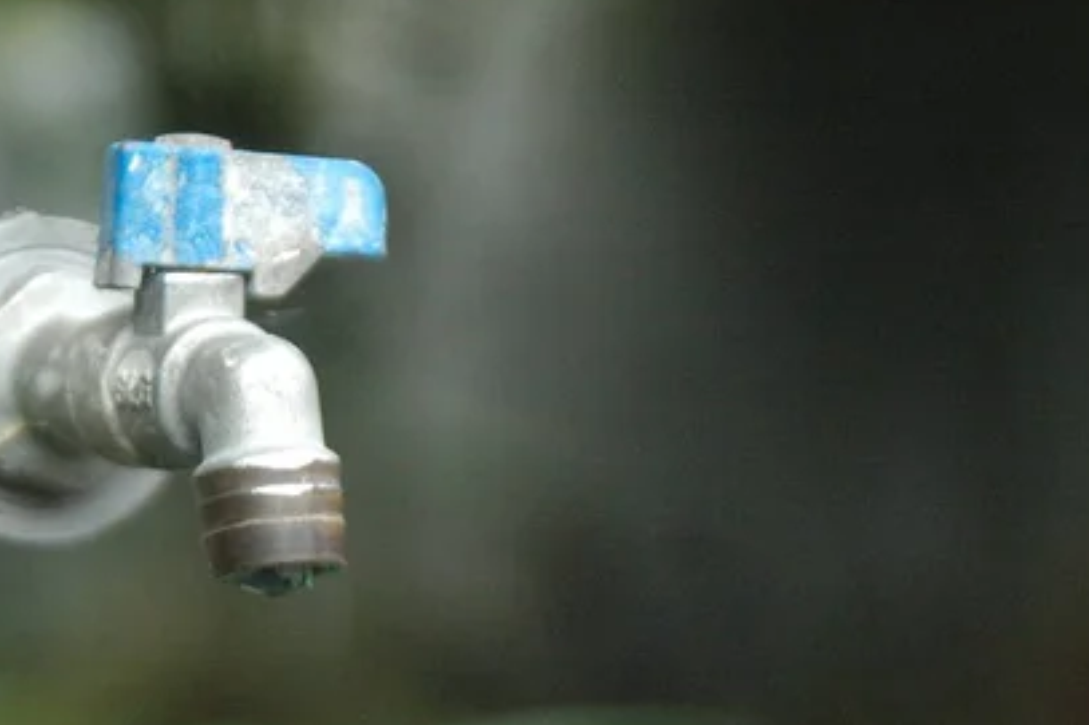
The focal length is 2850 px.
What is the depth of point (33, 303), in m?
0.559
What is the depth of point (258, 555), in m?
0.495
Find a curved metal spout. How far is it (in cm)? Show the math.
Pixel: (260, 461)
Endpoints: (226, 327), (292, 589)
Size in pixels = √((292 - 226)² + (589 - 327)²) = 270 px
True size ≈ 4.8 cm
Distance from the camera = focal length · true size / size in pixels = 2850 · 4.8 / 270 = 50.7 cm
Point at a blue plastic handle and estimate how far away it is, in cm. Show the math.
Pixel: (234, 207)
Endpoints: (103, 204), (383, 210)
Size in pixels = √((383 - 103)² + (210 - 204)²) = 280 px
True size ≈ 5.2 cm
Distance from the camera = focal length · true size / size in pixels = 2850 · 5.2 / 280 = 52.9 cm
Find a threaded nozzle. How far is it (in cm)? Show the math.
Pixel: (271, 523)
Endpoints: (202, 520), (343, 528)
Size in pixels = √((343 - 202)² + (528 - 520)²) = 141 px
True size ≈ 2.5 cm
Distance from the camera = focal length · true size / size in pixels = 2850 · 2.5 / 141 = 50.5 cm
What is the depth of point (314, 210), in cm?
53.8
